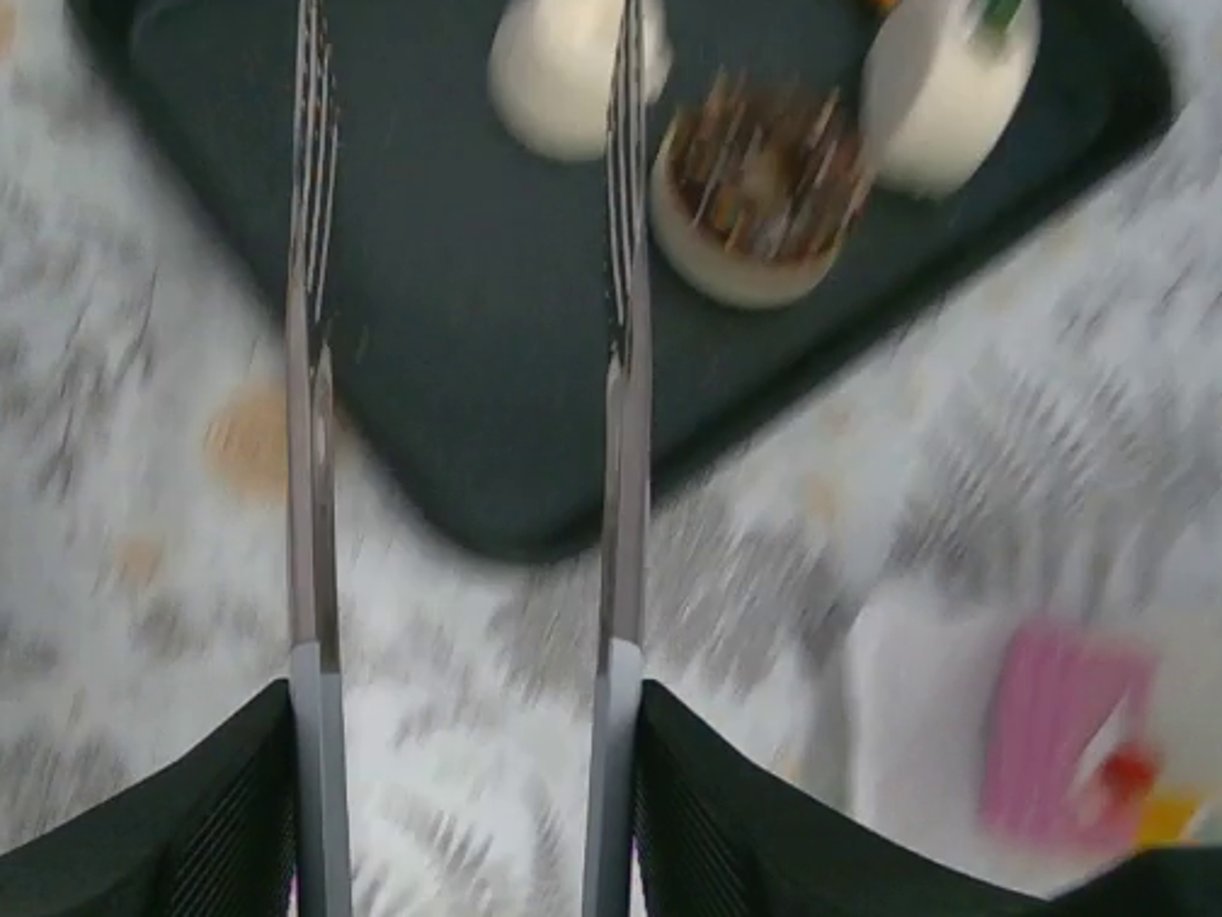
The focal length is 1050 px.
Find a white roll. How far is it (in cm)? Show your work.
Position in the image: (941, 81)
Endpoints: (867, 66), (1018, 103)
Size in pixels = √((1018 - 867)² + (103 - 66)²) = 155 px
Real size ≈ 5.4 cm
Distance from the camera = focal length × real size / size in pixels = 1050 × 5.4 / 155 = 36.6 cm
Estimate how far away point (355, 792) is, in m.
0.300
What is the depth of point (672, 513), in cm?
33.6
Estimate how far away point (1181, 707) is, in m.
0.350
